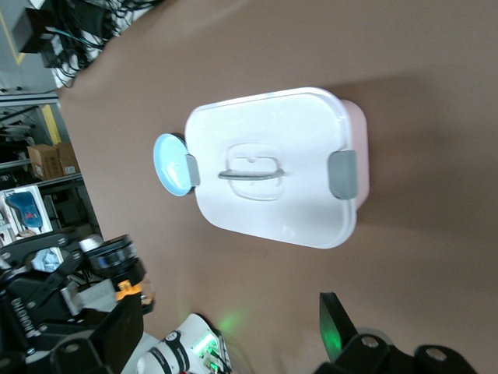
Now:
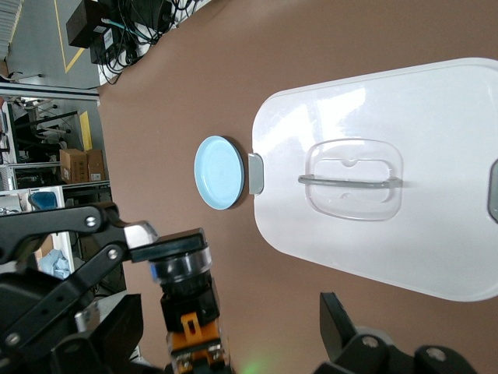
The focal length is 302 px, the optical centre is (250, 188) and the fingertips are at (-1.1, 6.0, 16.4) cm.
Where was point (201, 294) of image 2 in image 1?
[129, 270]
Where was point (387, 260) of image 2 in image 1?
[283, 227]
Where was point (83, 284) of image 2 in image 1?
[64, 273]
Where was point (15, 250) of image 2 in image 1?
[24, 261]
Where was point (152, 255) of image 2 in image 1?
[98, 253]
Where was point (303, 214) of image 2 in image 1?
[229, 199]
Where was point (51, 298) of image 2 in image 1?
[47, 282]
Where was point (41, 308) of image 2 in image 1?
[43, 288]
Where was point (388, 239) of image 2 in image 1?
[281, 212]
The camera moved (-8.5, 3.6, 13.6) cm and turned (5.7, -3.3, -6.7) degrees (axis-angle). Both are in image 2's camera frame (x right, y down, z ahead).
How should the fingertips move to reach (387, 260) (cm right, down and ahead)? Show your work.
Match in image 1: (283, 227)
Lens distortion: small
With the camera's turn undone = (283, 227) rotated by (-5.7, 3.3, 6.7) degrees = (295, 263)
Parallax in x = 295 - 387 = -92 px
Pixels from centre = 295 - 250 = 45 px
Depth = (focal length · move right - pixels from centre · move ahead) / parallax = (302 · (-8.5) - 45 · 13.6) / (-92) = (-2567 - 612) / (-92) = -3179 / (-92) = 34.6 cm
Right of the camera ≈ 15.8 cm
Down from the camera ≈ 8.4 cm
From the fingertips = (right, down, depth) - fingertips = (15.8, 8.4, 34.6) - (-1.1, 6.0, 16.4) = (16.9, 2.4, 18.2) cm
Would the fingertips close on that exact spot? no
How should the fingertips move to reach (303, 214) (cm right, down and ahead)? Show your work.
Match in image 1: (229, 199)
Lens distortion: small
With the camera's turn undone = (229, 199) rotated by (-5.7, 3.3, 6.7) degrees = (243, 228)
Parallax in x = 243 - 303 = -60 px
Pixels from centre = 243 - 250 = -7 px
Depth = (focal length · move right - pixels from centre · move ahead) / parallax = (302 · (-8.5) - (-7) · 13.6) / (-60) = (-2567 - (-95.2)) / (-60) = -2471.8 / (-60) = 41.2 cm
Right of the camera = (x - centre x) · depth / focal length = (303 - 250) · 41.2 / 302 = 7.2 cm
Down from the camera = (y - centre y) · depth / focal length = (214 - 188) · 41.2 / 302 = 3.5 cm
From the fingertips = (right, down, depth) - fingertips = (7.2, 3.5, 41.2) - (-1.1, 6.0, 16.4) = (8.3, -2.5, 24.8) cm
Would the fingertips close on that exact spot? no
